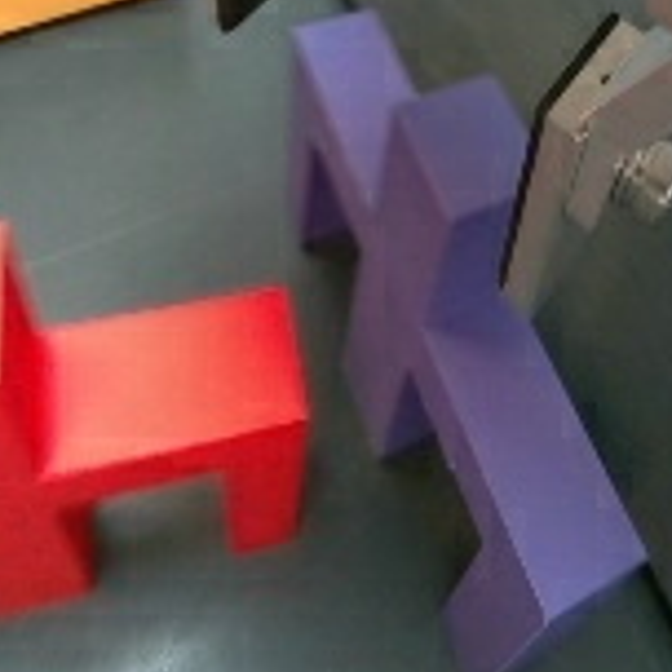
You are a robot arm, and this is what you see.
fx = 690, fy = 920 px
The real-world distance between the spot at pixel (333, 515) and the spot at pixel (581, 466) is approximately 0.088 metres.
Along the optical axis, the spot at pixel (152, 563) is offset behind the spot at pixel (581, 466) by 0.046 metres.
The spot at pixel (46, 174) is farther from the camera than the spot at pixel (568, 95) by 0.159 metres.
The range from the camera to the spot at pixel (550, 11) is 0.261 metres.
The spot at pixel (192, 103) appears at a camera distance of 0.299 metres.
